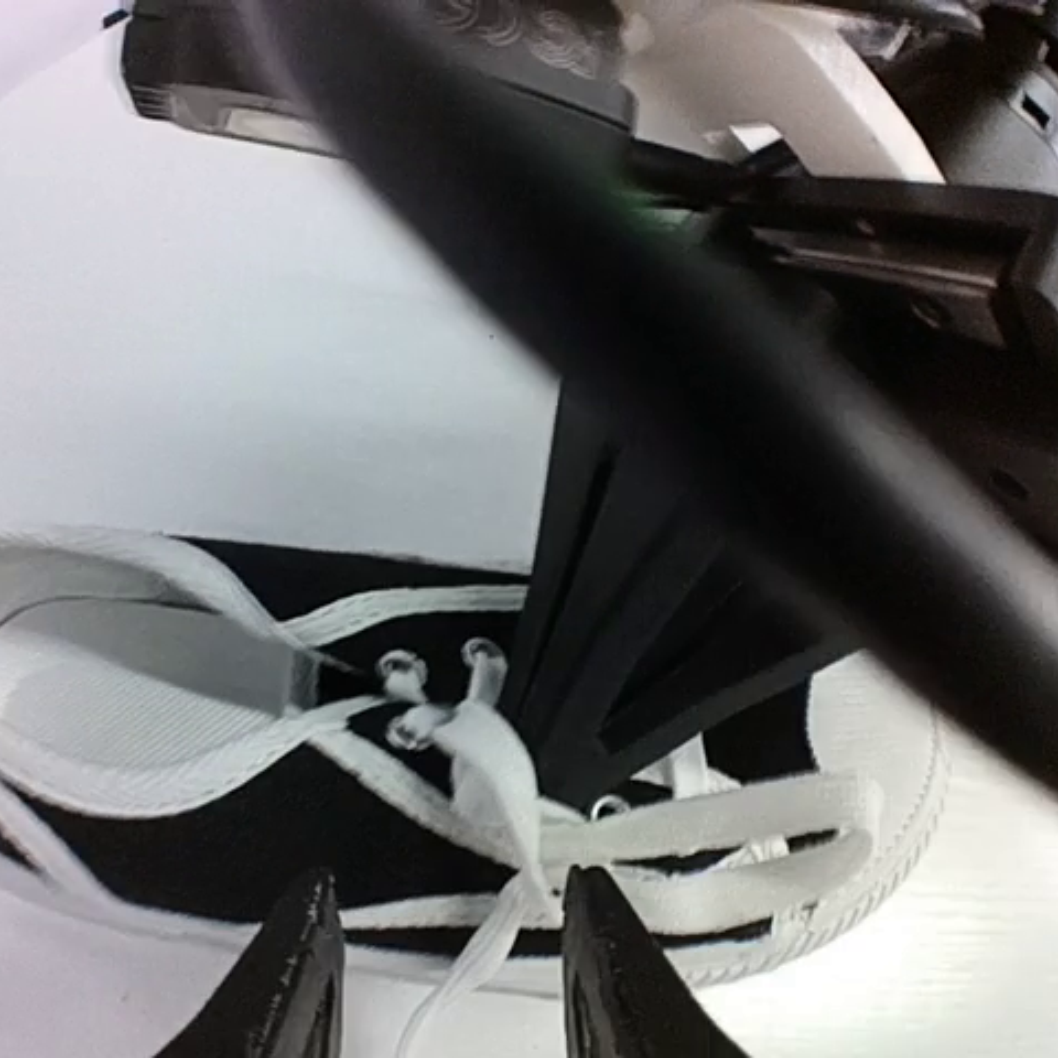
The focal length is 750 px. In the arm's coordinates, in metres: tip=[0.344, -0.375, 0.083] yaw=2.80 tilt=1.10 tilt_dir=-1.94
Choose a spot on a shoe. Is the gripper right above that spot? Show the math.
Shoe: at (153, 728)
Going straight down, the gripper lands at: (447, 929)
Error right in the image ≈ -0.063 m
Error up in the image ≈ 0.039 m
Image right, in the arm's axes = (cos(yaw), sin(yaw)) = (cos(2.80), sin(2.80)) = (-0.942, 0.335)
Image up, in the arm's axes = (-sin(yaw), cos(yaw)) = (-0.335, -0.942)
Move = error right × image right + error up × image up = -0.063 × (-0.942, 0.335) + 0.039 × (-0.335, -0.942) = (0.046, -0.058) m
Goal = tip + move = (0.344, -0.375) + (0.046, -0.058) = (0.390, -0.433) m
Length of the move = √(0.046² + (-0.058)²) = 0.074 m
Lined up (within 0.02 m)? 0.074 ≥ 0.02, so no
